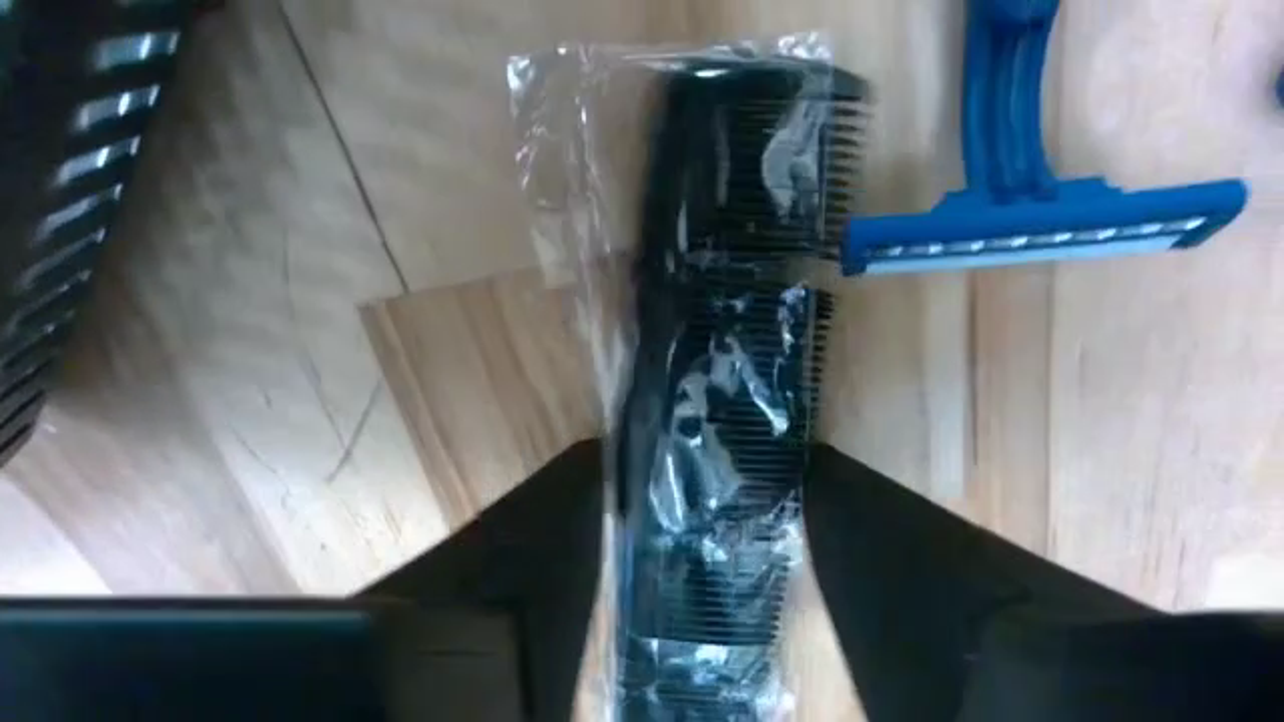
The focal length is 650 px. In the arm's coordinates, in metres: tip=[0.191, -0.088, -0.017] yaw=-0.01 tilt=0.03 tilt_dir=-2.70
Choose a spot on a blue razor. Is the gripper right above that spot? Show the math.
Blue razor: pixel (1024, 217)
Spot straight below the gripper: (706, 481)
Error right in the picture ~ 0.033 m
Error up in the picture ~ 0.047 m
Picture right, in the arm's axes = (cos(yaw), sin(yaw)) = (cos(-0.01), sin(-0.01)) = (1.000, -0.010)
Picture up, in the arm's axes = (-sin(yaw), cos(yaw)) = (0.010, 1.000)
Move = error right * picture right + error up * picture up = 0.033 * (1.000, -0.010) + 0.047 * (0.010, 1.000) = (0.033, 0.047) m
New position = tip + move = (0.191, -0.088) + (0.033, 0.047) = (0.224, -0.041) m
Distance to move = sqrt(0.033**2 + 0.047**2) = 0.057 m
Lined up (within 0.02 m)? 0.057 >= 0.02, so no
